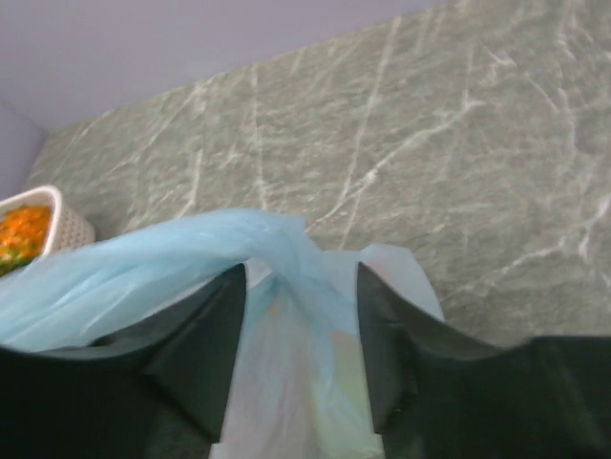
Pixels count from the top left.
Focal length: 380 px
Could you figure out which of the spot at (489, 254) and the spot at (385, 93) is farther away?
The spot at (385, 93).
Measure the straight-line distance from the spot at (115, 132) to the spot at (266, 164). Measure in inches. No need to be exact.
15 inches.
I'm wondering how far the spot at (487, 196) is from the spot at (536, 132). Measure in inches. No need to be exact.
3 inches.
Could you check if the spot at (266, 164) is closer to the camera than 45 inches? Answer yes or no.
Yes.
distance camera the spot at (389, 316)
Measure in inches. No need to be exact.
4 inches.
What's the distance between the spot at (489, 254) and the spot at (385, 93)? Measure in inches. No need to be exact.
10 inches.
Give the depth of the spot at (536, 132) relative to the camera. Measure in inches. No need to be exact.
15 inches.
